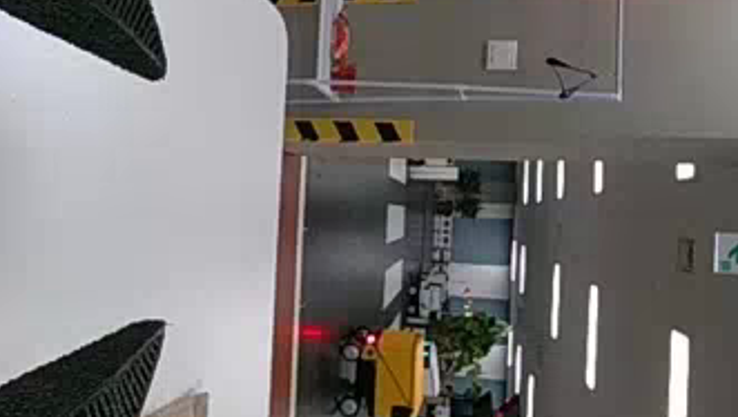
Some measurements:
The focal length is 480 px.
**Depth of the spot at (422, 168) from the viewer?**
The camera is 948.0 cm from the spot at (422, 168).

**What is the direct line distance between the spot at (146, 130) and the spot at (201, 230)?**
They're about 11.0 cm apart.

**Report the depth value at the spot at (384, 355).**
439.2 cm, roughly.

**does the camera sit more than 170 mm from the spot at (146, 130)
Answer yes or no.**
Yes.

